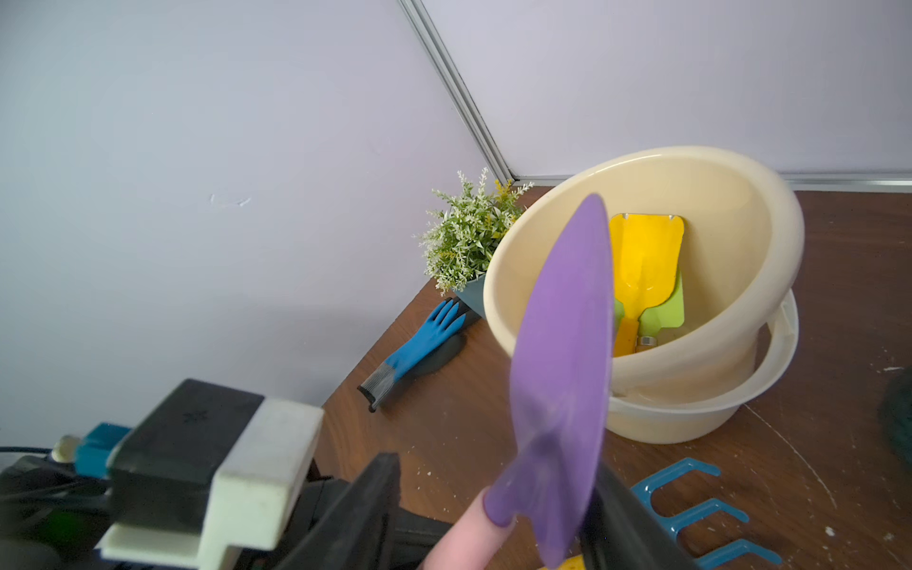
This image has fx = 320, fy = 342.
**Question:** Relative to the gripper, which way, right or left in the camera view, is the yellow trowel at (647, 236)'s sideways misalignment? Answer in JSON.
**Answer:** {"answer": "right"}

**Question:** Which direction, left or right as seen in the image, should the yellow trowel at (647, 236) be nudged to get it closer to the potted plant at (460, 240)? Answer in JSON.
**Answer:** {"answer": "left"}

